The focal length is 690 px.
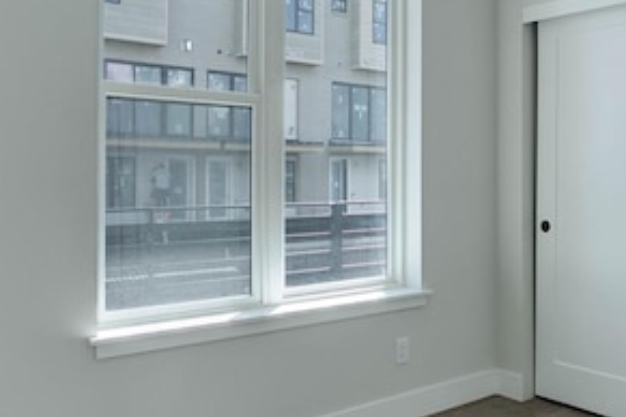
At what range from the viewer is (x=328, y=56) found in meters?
3.43

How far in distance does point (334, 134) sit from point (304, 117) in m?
0.20

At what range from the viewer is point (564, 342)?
3.62 meters

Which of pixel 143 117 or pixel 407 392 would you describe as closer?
pixel 143 117

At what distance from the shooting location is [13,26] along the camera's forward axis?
257cm

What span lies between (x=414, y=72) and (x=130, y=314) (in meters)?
1.80

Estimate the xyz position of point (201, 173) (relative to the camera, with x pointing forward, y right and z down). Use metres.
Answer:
(3.04, -0.45, -0.15)

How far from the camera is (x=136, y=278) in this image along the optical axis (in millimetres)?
2919

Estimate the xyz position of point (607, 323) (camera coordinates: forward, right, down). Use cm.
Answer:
(338, 151, 60)

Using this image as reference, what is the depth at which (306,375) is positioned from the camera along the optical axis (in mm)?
3228

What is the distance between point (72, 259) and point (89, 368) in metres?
0.40

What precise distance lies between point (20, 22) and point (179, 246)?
100cm

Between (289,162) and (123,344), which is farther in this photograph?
(289,162)

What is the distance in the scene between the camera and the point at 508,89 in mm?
3775

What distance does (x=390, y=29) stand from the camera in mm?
3636

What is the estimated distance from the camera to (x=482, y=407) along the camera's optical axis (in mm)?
3685

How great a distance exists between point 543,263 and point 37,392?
249cm

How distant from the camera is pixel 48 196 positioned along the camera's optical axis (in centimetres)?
264

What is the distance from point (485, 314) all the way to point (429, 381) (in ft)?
1.72

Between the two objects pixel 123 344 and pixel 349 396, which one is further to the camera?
pixel 349 396

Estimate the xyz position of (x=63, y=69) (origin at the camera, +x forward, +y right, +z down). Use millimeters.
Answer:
(2661, -861, -497)
